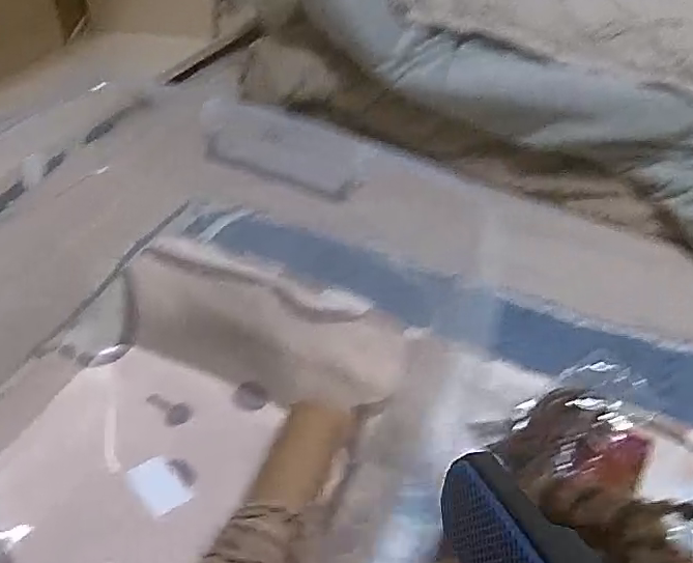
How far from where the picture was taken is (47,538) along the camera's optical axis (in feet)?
1.067

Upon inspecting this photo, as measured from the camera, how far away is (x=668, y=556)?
25.9 cm

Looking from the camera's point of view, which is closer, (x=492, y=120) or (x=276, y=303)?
(x=276, y=303)

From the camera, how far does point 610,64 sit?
61.7 centimetres

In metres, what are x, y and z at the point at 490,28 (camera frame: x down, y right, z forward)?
(-0.266, 0.168, 0.647)

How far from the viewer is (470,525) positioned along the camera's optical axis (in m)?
0.104

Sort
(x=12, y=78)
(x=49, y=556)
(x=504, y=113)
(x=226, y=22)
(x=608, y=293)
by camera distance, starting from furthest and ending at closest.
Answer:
(x=226, y=22), (x=12, y=78), (x=504, y=113), (x=608, y=293), (x=49, y=556)

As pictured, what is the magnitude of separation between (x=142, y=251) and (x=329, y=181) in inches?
8.71

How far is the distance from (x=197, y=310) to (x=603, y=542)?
32.8cm

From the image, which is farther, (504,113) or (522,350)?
(504,113)

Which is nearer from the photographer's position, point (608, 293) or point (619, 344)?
point (619, 344)

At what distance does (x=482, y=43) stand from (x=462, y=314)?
497 mm

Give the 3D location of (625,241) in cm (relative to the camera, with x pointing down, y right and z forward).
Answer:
(-4.1, 30.4, 64.4)

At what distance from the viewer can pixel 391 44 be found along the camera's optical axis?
0.651m

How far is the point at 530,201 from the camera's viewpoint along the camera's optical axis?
69.0 cm

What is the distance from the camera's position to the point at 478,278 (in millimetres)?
271

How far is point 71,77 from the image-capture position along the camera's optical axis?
2.576ft

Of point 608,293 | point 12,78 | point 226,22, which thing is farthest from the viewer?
point 226,22

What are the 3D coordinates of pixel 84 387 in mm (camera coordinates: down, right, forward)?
(75, -180, 414)

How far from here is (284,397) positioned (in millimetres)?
445

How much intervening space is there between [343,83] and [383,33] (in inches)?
3.29

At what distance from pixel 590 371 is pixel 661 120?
0.297 metres

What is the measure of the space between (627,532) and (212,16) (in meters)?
0.835
